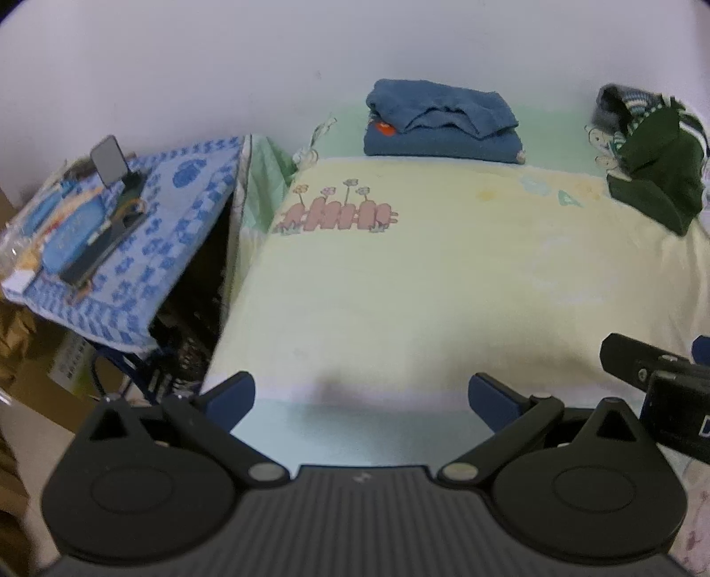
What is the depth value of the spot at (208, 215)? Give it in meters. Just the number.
0.404
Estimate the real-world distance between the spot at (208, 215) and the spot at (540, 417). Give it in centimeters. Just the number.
44.2
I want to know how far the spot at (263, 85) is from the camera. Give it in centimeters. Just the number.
53.0
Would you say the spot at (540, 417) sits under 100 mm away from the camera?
yes
